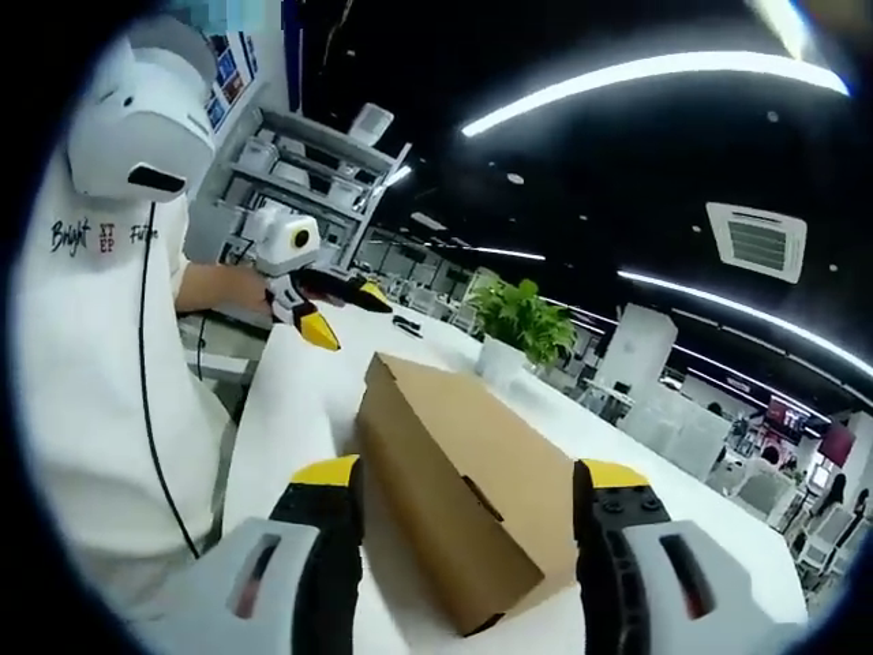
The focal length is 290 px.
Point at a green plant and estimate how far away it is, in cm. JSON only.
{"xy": [513, 314], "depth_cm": 82.0}
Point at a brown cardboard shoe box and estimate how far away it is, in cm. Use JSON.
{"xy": [474, 483], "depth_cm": 15.8}
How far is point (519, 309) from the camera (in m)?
0.83
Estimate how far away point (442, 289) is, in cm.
533.9
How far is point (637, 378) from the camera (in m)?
4.09
